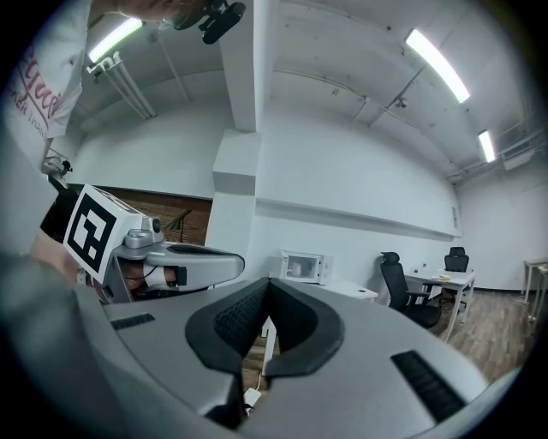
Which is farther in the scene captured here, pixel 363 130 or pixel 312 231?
pixel 363 130

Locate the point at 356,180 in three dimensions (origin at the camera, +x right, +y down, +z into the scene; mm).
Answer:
(1010, -423, 1375)

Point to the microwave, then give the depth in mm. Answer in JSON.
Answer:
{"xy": [306, 267], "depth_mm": 1067}

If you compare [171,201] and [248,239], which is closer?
[248,239]

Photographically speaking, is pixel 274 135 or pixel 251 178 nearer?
pixel 251 178

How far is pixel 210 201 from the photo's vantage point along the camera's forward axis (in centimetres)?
135.0

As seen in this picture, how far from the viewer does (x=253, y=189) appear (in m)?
1.185

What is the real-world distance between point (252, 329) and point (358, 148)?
2096 millimetres

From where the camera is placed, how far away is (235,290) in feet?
0.272

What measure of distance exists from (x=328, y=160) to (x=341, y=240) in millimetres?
951

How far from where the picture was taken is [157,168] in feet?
4.151

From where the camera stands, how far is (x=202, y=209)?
1.353 m

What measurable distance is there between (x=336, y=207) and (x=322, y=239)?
38.2 cm

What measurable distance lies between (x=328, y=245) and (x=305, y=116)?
1.732 m

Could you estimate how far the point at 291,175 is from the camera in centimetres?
131.8

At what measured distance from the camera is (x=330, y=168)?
137.1 cm

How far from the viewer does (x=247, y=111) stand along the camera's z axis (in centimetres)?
95.9

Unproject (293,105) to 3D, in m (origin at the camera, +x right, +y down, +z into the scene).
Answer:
(0.293, -1.589, 1.532)
